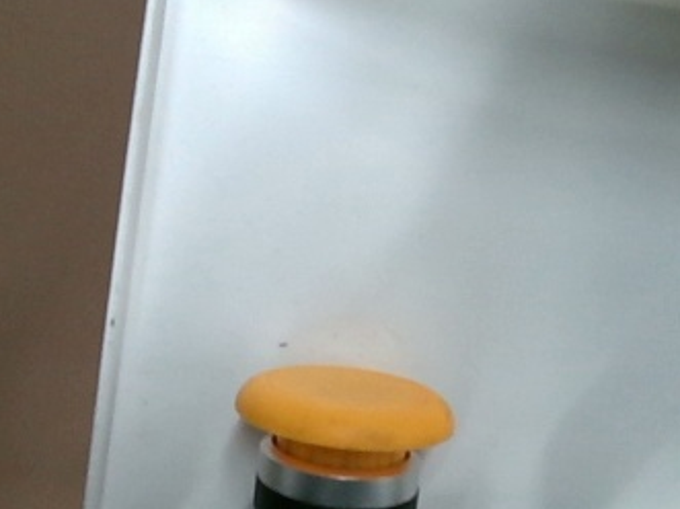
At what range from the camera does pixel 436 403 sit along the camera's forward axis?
147 mm

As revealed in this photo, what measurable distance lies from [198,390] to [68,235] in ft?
0.77

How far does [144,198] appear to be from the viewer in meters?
0.16

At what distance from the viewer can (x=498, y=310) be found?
0.16 meters

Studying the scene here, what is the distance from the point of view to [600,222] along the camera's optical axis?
0.540 feet

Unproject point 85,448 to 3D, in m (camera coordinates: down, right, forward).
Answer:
(0.092, -0.121, 0.373)

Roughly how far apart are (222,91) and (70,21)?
0.798 ft

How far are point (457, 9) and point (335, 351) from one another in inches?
2.87

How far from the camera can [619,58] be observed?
0.534ft

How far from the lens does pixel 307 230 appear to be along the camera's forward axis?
0.16 m

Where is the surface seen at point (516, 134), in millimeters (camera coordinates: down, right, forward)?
(-24, 36, 162)

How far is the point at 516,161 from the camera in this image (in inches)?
6.41

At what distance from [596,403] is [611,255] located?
31 mm

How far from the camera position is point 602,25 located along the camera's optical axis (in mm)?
162

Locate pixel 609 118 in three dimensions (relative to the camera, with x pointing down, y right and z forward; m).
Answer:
(-0.028, 0.055, 0.163)

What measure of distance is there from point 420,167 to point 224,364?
0.06m

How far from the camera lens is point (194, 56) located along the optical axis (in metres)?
0.16

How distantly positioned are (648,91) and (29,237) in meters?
0.29
